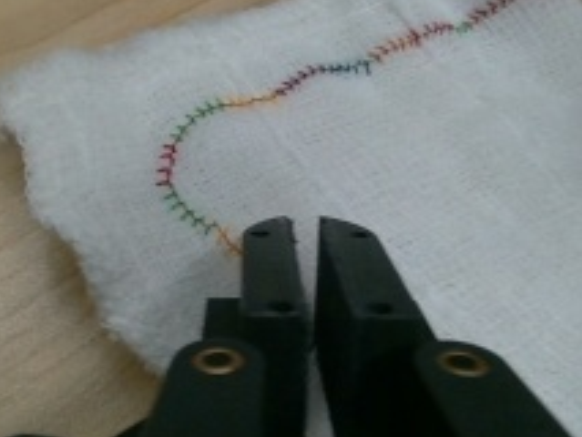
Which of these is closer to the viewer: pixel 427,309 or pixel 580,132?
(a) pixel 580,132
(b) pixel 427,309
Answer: b
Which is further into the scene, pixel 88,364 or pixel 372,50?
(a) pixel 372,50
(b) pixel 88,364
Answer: a
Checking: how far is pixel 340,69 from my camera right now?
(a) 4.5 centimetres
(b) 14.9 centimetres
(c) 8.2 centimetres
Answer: b
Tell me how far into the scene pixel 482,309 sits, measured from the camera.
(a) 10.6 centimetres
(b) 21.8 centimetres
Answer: a
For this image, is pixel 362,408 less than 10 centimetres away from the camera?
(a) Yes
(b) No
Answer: a
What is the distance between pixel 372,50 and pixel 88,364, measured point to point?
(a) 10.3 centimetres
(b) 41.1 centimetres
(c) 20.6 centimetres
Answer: a
